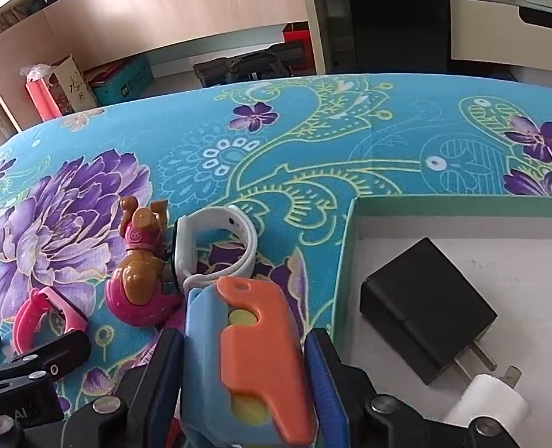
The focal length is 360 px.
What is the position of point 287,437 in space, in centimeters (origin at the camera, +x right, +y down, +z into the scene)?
(0.5, 6.0, 8.8)

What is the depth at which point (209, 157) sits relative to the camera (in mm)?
278

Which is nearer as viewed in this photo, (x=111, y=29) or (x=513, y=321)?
(x=513, y=321)

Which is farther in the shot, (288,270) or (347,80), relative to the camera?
(347,80)

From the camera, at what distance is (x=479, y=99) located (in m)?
0.271

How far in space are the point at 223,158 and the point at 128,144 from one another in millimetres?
121

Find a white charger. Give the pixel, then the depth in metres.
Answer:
(485, 405), 0.090 metres

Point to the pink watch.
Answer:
(49, 317)

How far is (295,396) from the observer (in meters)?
0.098

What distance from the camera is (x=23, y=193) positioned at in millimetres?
318

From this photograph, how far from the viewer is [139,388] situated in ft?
0.263

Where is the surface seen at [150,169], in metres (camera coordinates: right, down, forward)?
(-0.105, -0.047, 0.288)

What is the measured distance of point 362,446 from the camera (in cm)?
6.8

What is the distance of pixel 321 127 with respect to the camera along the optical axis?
10.88 inches

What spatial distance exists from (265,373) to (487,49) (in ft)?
4.331

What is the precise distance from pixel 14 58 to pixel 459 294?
1.649m

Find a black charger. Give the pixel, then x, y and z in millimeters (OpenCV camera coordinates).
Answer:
[424,317], at (61, 37, 134)

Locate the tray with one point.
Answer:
(350, 282)

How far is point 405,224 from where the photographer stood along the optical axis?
188 millimetres

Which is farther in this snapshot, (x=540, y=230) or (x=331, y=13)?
(x=331, y=13)

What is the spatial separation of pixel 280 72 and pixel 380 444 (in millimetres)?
1087
